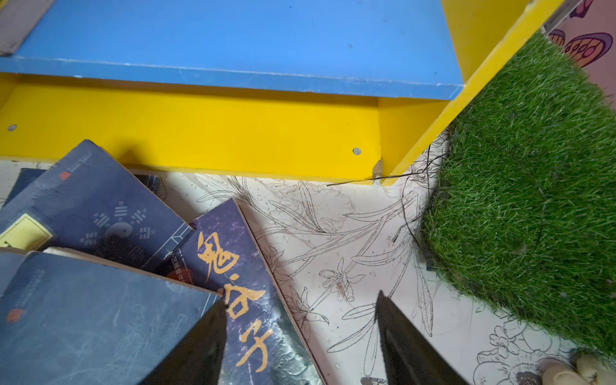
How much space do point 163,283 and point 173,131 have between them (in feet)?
0.58

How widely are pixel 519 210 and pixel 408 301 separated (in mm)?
148

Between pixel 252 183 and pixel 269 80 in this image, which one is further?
pixel 252 183

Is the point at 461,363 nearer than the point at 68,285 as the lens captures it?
No

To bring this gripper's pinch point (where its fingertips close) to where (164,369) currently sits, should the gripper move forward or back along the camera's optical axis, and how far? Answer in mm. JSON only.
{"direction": "back", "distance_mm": 34}

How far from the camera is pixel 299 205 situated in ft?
0.83

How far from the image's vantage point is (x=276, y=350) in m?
0.18

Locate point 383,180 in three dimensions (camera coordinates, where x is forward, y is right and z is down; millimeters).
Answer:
(255, 95, -10)

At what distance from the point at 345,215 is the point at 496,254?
15.6 centimetres

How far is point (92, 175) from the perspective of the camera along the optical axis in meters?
0.21

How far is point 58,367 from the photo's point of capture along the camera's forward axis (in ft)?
0.47

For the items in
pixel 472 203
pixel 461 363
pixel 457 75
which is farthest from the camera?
pixel 472 203

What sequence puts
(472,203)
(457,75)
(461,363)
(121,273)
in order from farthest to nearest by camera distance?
(472,203) → (461,363) → (121,273) → (457,75)

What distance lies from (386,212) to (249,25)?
0.21m

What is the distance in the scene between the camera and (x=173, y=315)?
174 mm

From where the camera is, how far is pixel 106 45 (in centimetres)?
13.6

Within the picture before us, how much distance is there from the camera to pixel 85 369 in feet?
0.49

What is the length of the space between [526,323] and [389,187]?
175 mm

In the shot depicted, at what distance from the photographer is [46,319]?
0.468ft

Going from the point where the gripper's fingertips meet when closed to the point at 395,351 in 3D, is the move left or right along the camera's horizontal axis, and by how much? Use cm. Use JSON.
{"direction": "right", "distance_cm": 3.4}

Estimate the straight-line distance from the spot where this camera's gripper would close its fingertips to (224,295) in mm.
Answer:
132

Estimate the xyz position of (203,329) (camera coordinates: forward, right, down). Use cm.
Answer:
(7.5, -3.5, 4.6)

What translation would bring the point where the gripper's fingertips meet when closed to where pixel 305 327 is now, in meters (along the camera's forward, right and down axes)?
(0.110, 0.002, 0.072)

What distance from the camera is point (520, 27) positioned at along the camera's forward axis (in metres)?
0.10

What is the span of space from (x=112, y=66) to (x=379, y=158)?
0.818 feet

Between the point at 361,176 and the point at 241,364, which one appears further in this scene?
the point at 361,176

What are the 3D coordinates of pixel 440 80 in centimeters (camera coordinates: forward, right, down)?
(13.0, 8.3, -6.1)
